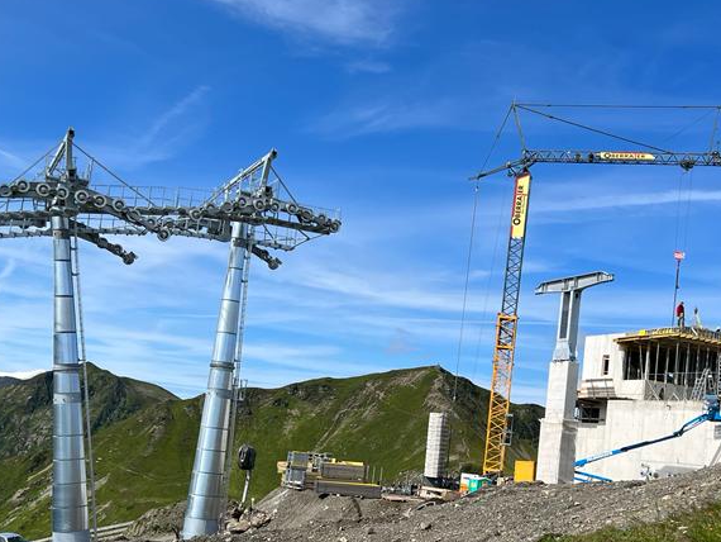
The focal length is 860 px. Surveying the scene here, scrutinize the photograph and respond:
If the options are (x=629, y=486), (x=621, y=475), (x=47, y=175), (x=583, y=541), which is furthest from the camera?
(x=621, y=475)

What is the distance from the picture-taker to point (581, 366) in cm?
5463

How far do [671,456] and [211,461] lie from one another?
23589 mm

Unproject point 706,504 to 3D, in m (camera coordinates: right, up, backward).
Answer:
(7.04, -4.76, -17.16)

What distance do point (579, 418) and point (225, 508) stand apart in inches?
1067

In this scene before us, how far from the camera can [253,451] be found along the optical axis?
44.7 meters

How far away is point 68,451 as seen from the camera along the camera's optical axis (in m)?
32.2

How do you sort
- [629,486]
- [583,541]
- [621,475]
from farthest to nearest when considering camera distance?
[621,475] → [629,486] → [583,541]

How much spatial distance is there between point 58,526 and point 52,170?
13.9m

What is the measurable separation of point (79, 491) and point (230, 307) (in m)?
9.22

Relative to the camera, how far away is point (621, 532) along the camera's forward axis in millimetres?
16758

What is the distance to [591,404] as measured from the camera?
53.8m

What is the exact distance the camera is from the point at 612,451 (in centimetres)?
4648

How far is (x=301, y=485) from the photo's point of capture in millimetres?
46625

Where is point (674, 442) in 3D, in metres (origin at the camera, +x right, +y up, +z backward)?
(15.97, -8.75, -43.06)

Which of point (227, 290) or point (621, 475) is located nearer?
point (227, 290)

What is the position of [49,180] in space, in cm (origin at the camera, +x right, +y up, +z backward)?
(-1222, 350, -3432)

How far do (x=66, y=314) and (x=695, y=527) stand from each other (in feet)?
84.2

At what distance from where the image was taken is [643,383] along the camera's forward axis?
166ft

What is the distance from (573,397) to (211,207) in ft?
67.3

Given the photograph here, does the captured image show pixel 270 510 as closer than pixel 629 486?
No

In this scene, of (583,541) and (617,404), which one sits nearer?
(583,541)

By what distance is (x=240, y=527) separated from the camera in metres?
44.5
